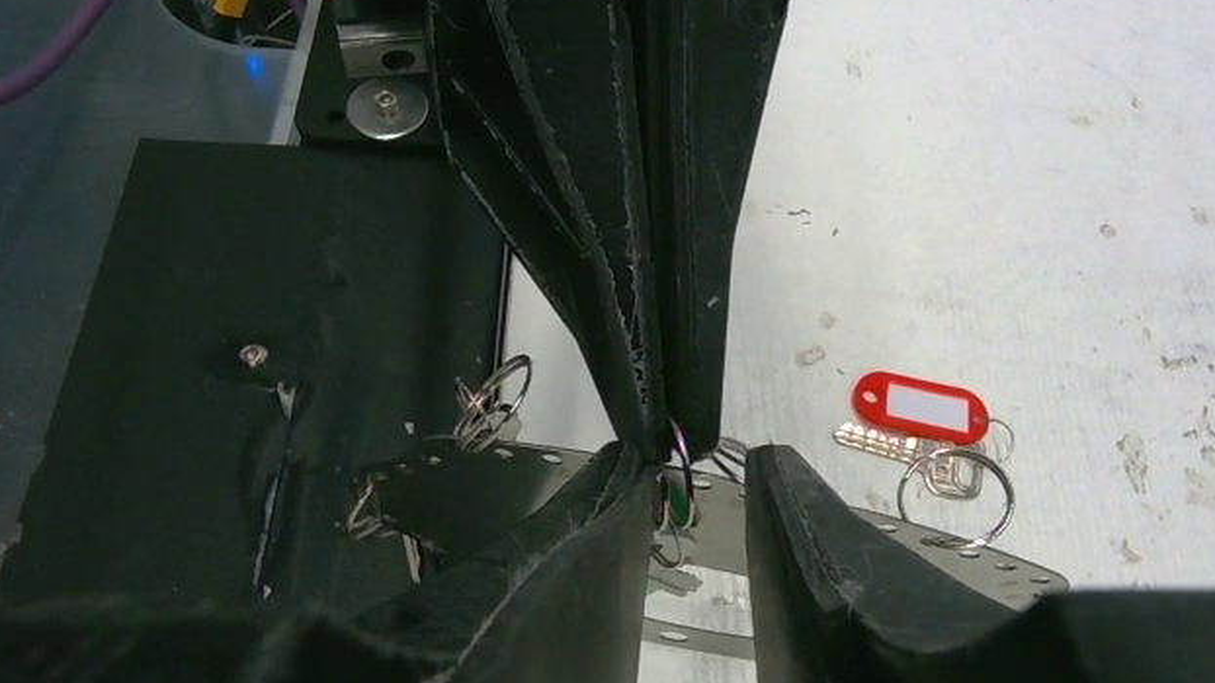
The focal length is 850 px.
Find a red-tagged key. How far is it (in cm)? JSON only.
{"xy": [922, 408], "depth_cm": 30.2}
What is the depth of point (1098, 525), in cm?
29.3
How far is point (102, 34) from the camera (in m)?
0.330
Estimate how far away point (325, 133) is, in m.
0.318
